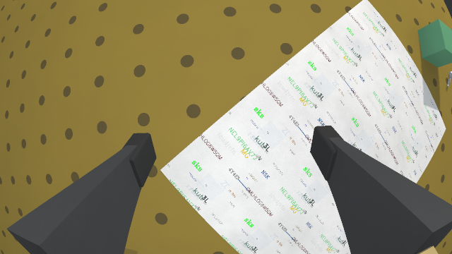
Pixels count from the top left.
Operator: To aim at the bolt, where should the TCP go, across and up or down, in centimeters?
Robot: right: 32.4; up: 4.0
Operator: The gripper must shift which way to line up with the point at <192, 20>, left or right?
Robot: left
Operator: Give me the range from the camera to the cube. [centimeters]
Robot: 14.6
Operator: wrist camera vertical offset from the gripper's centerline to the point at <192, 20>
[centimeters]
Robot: up: 6.2
